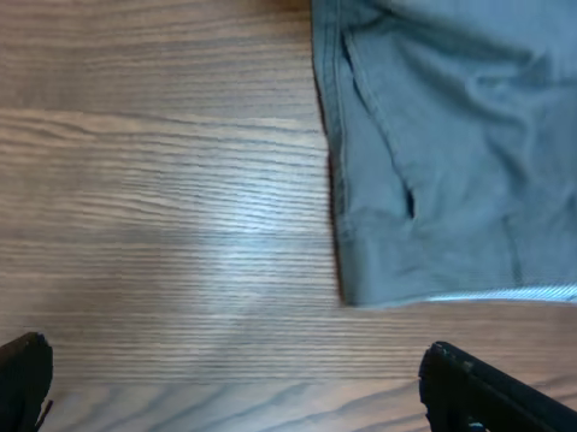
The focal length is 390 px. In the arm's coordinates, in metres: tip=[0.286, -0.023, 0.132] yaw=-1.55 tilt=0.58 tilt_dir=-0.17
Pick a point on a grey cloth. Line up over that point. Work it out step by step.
Grey cloth: at (471, 84)
Spot straight below the gripper: (207, 301)
Offset right in the picture: about 0.181 m
Offset up in the picture: about 0.148 m
Picture right, in the arm's axes = (cos(yaw), sin(yaw)) = (cos(-1.55), sin(-1.55)) = (0.021, -1.000)
Picture up, in the arm's axes = (-sin(yaw), cos(yaw)) = (1.000, 0.021)
Move = offset right * picture right + offset up * picture up = 0.181 * (0.021, -1.000) + 0.148 * (1.000, 0.021) = (0.152, -0.178) m
Target = tip + move = (0.286, -0.023) + (0.152, -0.178) = (0.438, -0.201) m
Distance to move = sqrt(0.152^2 + (-0.178)^2) = 0.234 m
Lined up before the move (within 0.02 m)? 0.234 >= 0.02, so no
